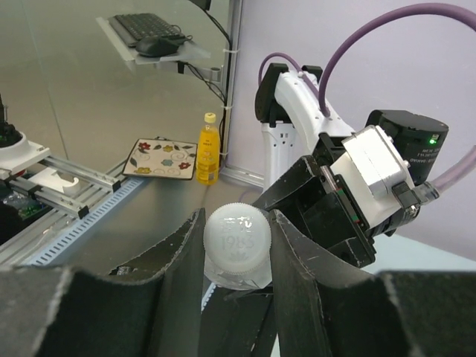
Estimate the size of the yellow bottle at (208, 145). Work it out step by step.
Actual size ~ 21.5 cm
Endpoints: (207, 184), (209, 113)
Apparent size = sqrt((209 - 207)**2 + (184 - 113)**2) = 71 px
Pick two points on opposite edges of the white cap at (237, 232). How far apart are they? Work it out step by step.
Actual size ~ 3.2 cm
Endpoints: (237, 203), (237, 274)
Apparent size = 274 - 203 = 71 px
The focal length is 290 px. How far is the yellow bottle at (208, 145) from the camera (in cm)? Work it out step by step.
Depth = focal length * actual size / apparent size = 290 * 21.5 / 71 = 87.8 cm
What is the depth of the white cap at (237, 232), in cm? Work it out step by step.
Depth = focal length * actual size / apparent size = 290 * 3.2 / 71 = 13.1 cm
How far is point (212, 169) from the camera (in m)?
0.869
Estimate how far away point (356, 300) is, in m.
0.044
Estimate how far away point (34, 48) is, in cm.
135.3
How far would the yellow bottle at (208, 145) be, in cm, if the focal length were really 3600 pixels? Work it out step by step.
Depth = focal length * actual size / apparent size = 3600 * 21.5 / 71 = 1090.1 cm
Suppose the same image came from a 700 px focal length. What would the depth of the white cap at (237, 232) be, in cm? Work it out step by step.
Depth = focal length * actual size / apparent size = 700 * 3.2 / 71 = 31.5 cm
